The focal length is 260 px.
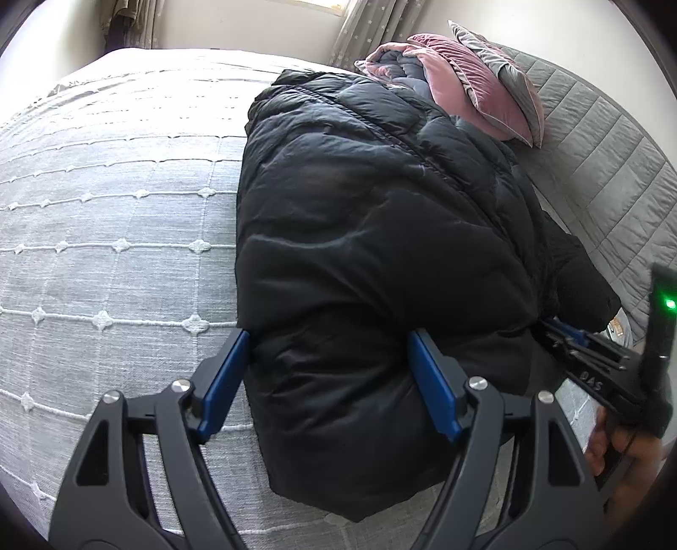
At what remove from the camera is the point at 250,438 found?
0.127m

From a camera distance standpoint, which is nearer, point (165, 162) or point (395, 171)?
point (395, 171)

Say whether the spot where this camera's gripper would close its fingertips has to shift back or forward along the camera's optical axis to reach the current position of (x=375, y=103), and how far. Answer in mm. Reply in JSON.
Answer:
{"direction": "forward", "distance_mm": 39}

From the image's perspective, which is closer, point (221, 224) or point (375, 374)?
point (375, 374)

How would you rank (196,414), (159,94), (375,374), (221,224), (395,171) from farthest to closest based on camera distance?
(159,94)
(221,224)
(395,171)
(375,374)
(196,414)

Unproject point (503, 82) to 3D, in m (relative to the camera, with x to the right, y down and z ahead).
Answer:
(0.628, -0.656, 0.581)

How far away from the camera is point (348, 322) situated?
0.111 meters

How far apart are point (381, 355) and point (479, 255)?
2.83 inches

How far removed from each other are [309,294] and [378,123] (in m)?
0.126

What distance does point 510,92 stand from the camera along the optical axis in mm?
592

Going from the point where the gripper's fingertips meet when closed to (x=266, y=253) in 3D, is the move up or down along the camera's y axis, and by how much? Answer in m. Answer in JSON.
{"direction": "up", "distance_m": 0.042}

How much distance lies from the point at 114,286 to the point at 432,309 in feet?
0.703

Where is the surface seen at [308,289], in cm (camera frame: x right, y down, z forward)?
(-0.8, 0.9, 11.5)

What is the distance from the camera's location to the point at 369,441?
88 millimetres

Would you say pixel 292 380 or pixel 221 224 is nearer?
pixel 292 380

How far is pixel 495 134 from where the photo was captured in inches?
30.77

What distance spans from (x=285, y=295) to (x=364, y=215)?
0.175 ft

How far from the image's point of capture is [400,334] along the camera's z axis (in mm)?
115

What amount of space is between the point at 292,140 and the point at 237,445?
19.2 centimetres

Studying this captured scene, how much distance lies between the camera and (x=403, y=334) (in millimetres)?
115

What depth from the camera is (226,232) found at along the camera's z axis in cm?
21.8

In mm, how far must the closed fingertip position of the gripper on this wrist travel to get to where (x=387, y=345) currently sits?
34

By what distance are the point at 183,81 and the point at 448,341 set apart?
0.732 m

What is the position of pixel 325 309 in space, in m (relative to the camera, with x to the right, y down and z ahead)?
(-0.001, 0.018, 0.112)

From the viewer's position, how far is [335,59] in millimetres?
1721

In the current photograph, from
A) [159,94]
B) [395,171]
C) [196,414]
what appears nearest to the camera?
[196,414]

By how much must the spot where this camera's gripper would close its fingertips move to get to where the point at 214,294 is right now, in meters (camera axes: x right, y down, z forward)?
(-0.082, -0.015, 0.048)
